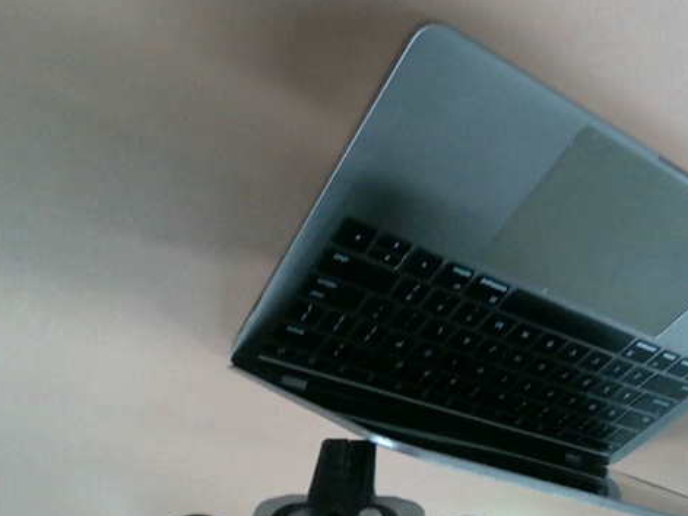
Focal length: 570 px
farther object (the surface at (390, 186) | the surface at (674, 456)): the surface at (674, 456)
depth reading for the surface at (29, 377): 0.325 m
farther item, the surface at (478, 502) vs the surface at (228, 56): the surface at (478, 502)
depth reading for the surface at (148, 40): 0.213 m
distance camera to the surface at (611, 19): 0.212 m
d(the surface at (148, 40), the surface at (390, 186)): 0.112 m
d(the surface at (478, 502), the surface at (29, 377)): 0.330 m
